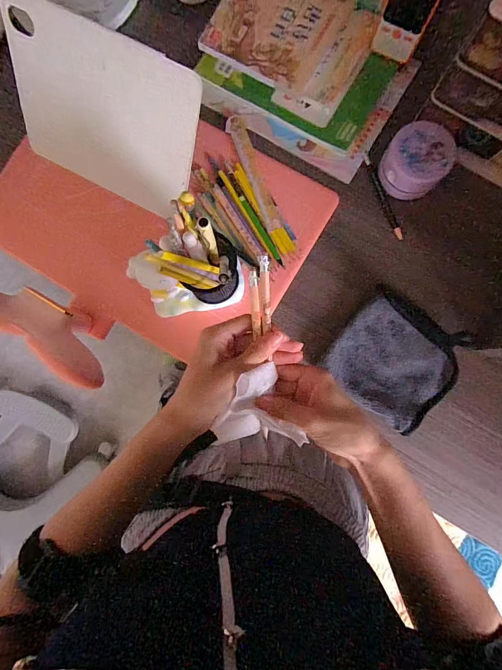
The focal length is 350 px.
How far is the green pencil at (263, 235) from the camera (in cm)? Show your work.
Opposite edges: (240, 195), (281, 266)
Real size across the line of sight ≈ 11.6 cm
Size in the image = √((281 - 240)² + (266 - 195)²) = 82 px
Depth = focal length · real size / size in the image = 350 · 11.6 / 82 = 49.5 cm
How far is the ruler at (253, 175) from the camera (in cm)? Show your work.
Opposite edges: (230, 117), (277, 229)
Real size across the line of sight ≈ 17.8 cm
Size in the image = √((277 - 230)² + (229 - 117)²) = 121 px
Depth = focal length · real size / size in the image = 350 · 17.8 / 121 = 51.5 cm
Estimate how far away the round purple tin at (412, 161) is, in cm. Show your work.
Opposite edges: (383, 190), (446, 129)
Real size across the line of sight ≈ 11.8 cm
Size in the image = √((446 - 383)² + (190 - 129)²) = 88 px
Depth = focal length · real size / size in the image = 350 · 11.8 / 88 = 46.9 cm
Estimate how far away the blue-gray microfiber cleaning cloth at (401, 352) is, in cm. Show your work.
Opposite edges: (346, 324), (444, 397)
Real size across the line of sight ≈ 16.6 cm
Size in the image = √((444 - 346)² + (397 - 324)²) = 122 px
Depth = focal length · real size / size in the image = 350 · 16.6 / 122 = 47.6 cm
